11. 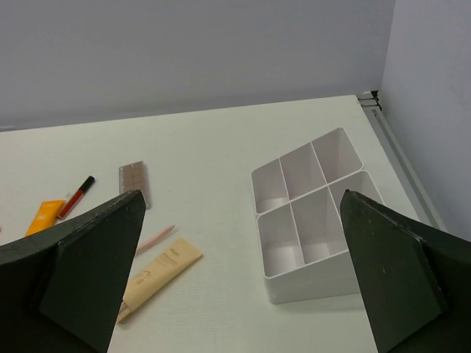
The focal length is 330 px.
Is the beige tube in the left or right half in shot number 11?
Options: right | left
left

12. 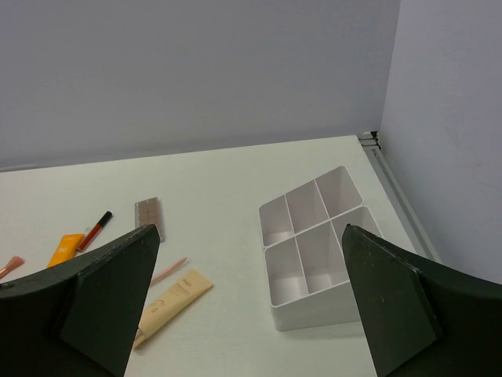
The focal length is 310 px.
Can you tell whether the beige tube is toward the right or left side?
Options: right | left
left

